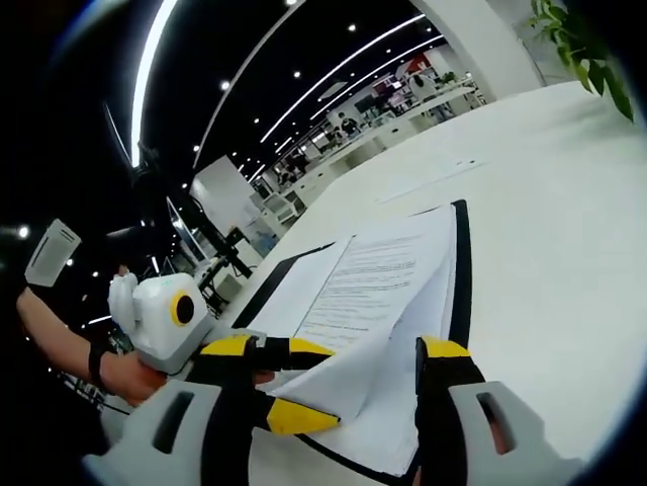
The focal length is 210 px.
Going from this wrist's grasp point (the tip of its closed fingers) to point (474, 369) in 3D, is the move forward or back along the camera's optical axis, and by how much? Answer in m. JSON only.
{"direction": "back", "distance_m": 0.035}

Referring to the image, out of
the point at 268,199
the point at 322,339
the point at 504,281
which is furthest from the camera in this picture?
the point at 268,199

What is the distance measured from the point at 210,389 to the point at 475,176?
39.6 cm

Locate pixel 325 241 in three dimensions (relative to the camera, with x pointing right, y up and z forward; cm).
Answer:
(-1.4, 1.5, 48.1)

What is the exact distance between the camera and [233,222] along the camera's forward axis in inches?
169.55

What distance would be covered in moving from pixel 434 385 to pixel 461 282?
0.106 m

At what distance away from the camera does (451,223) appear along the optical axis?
22.9cm

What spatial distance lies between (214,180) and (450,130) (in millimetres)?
4881

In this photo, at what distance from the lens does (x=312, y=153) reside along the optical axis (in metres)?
5.148

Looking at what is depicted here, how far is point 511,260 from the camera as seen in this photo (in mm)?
140

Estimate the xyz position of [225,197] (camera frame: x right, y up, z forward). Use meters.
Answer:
(-2.330, 1.112, 4.237)

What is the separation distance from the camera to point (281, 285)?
0.445 metres

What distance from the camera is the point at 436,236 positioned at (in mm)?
230

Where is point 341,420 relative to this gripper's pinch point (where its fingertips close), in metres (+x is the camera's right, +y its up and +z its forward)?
(0.003, -0.066, -0.005)

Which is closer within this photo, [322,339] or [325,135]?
[322,339]

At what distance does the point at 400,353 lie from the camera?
14.4 centimetres

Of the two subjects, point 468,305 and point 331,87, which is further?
point 331,87

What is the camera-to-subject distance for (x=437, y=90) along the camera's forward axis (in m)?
3.008

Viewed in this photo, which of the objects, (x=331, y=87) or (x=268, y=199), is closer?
(x=268, y=199)

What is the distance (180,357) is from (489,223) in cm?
32.2

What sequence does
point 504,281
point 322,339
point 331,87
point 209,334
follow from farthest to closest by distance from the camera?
1. point 331,87
2. point 322,339
3. point 209,334
4. point 504,281

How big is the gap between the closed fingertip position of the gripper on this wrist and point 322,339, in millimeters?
100

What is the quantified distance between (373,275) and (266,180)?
17.732ft

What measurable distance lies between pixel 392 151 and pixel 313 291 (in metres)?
0.758

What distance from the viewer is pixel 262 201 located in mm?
3494

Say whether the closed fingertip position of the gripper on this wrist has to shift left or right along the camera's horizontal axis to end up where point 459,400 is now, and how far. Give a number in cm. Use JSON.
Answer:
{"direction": "right", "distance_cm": 5.6}

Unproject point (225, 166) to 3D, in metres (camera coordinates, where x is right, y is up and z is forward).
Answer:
(-2.529, 1.959, 4.427)
